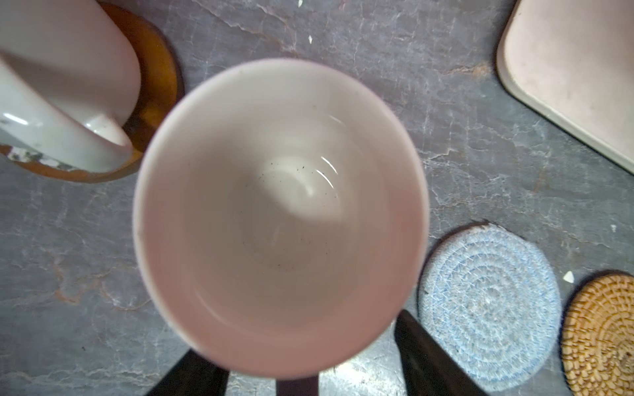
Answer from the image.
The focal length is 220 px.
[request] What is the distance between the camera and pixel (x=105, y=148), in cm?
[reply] 9.3cm
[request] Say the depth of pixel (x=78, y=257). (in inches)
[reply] 5.4in
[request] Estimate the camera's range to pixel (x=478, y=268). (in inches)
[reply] 6.3in
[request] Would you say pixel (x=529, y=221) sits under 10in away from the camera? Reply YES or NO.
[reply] YES
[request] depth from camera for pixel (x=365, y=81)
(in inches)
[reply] 6.8in
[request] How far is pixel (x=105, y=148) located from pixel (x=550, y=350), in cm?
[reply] 30.2cm
